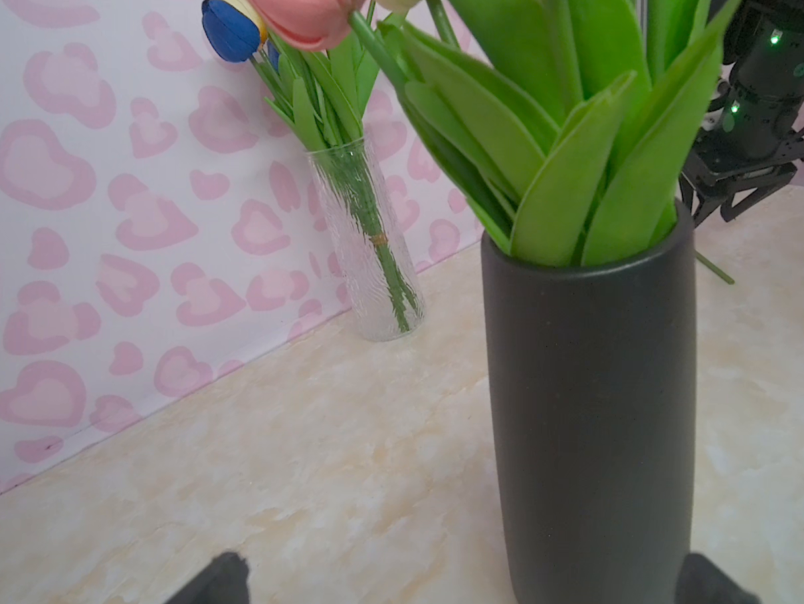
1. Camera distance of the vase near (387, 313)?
Close to 0.50 m.
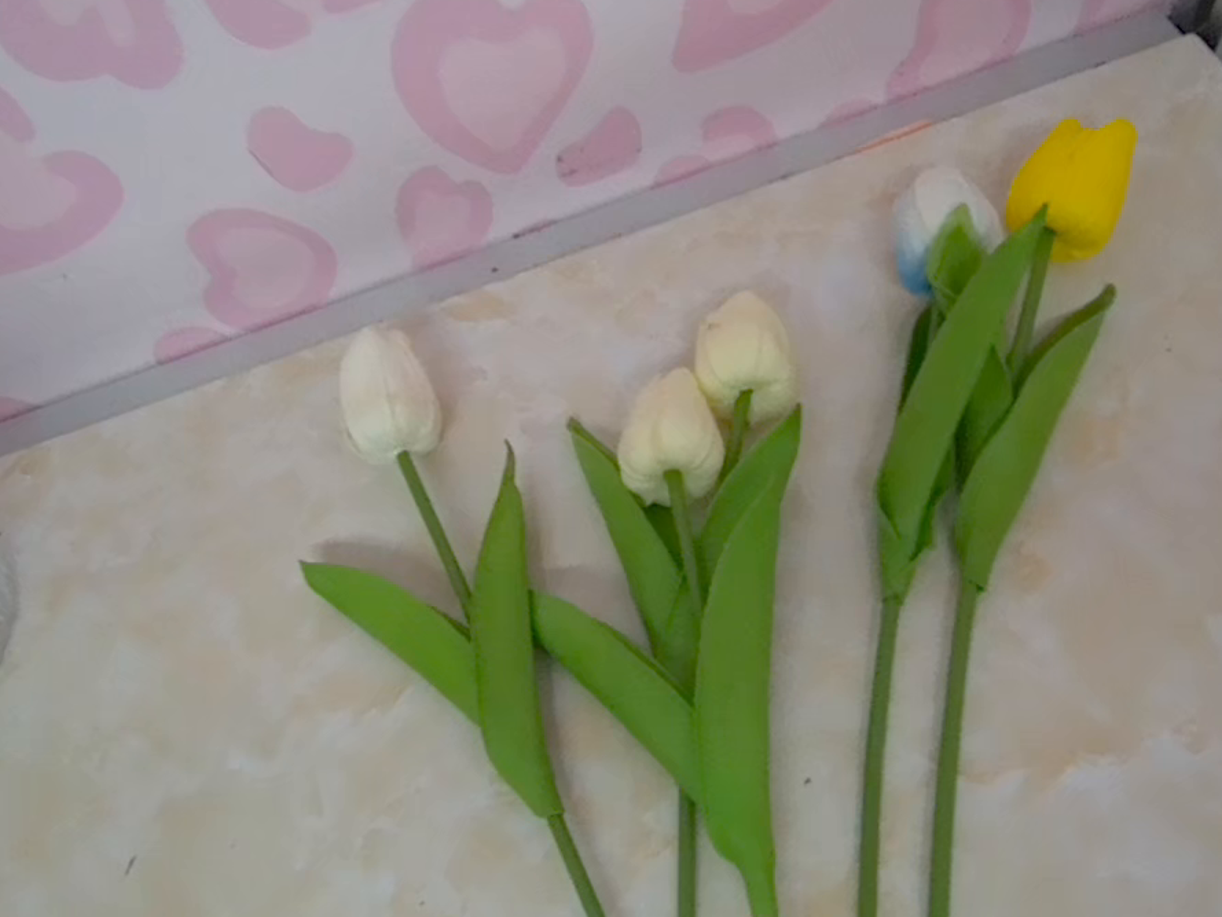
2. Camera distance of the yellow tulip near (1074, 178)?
Close to 0.30 m.
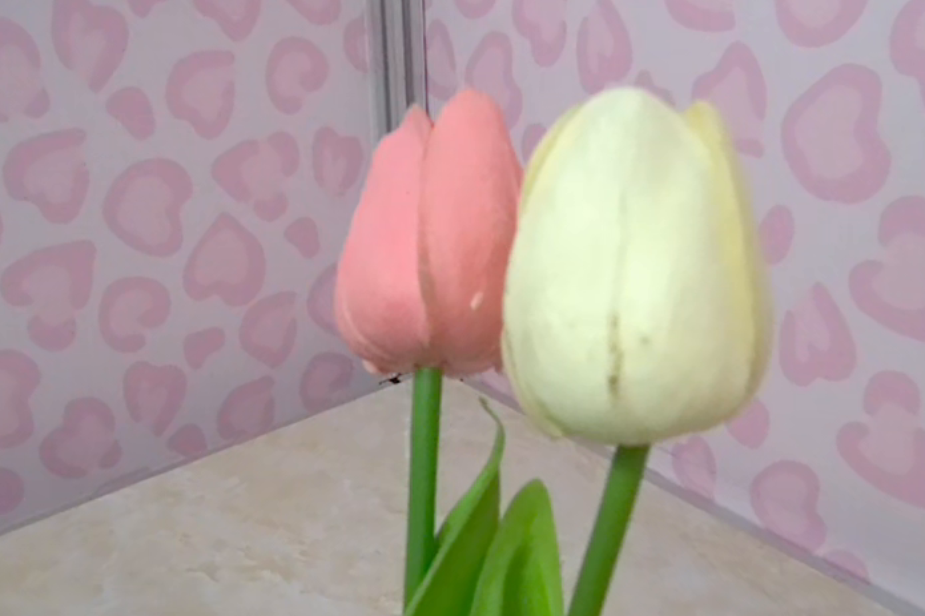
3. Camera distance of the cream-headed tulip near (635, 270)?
Close to 0.11 m.
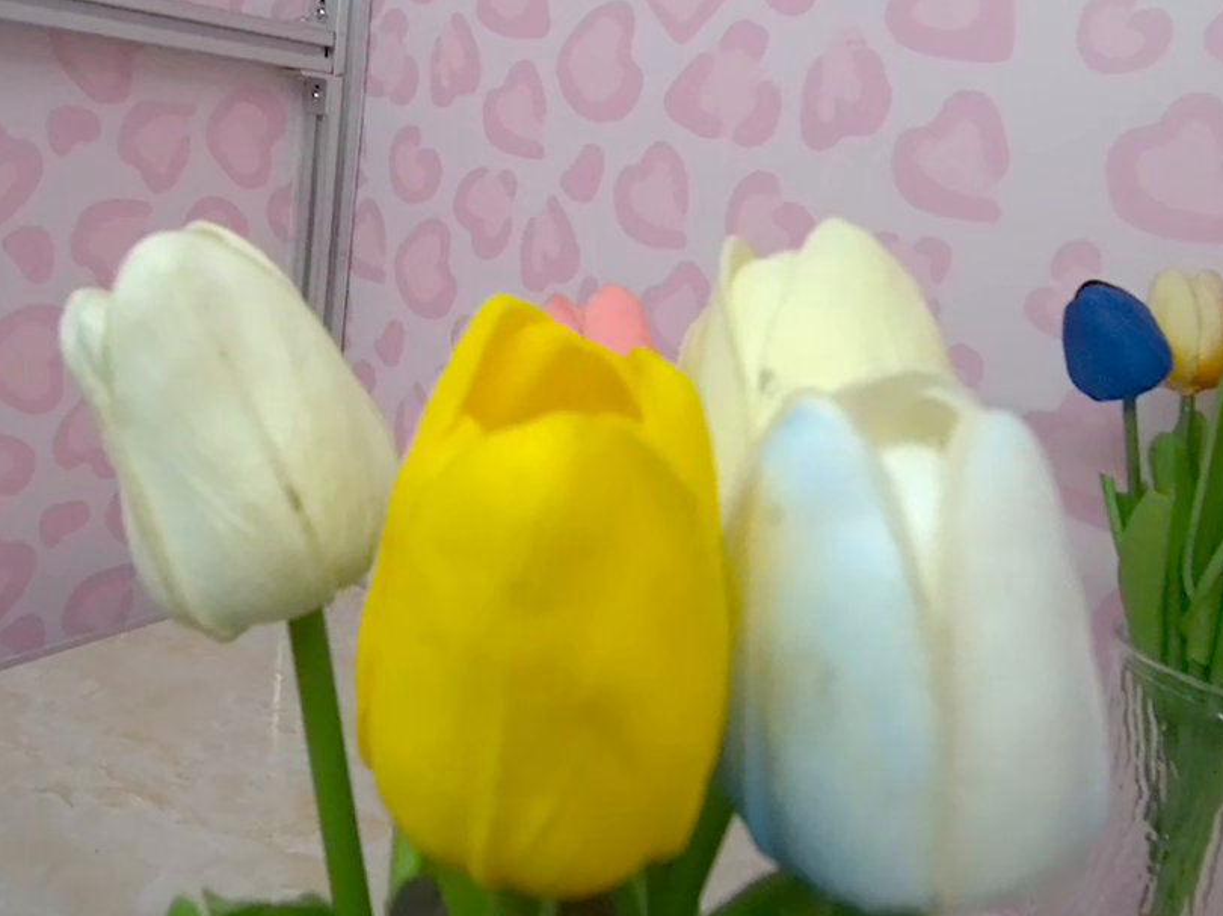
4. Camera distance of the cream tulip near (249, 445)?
Close to 0.10 m.
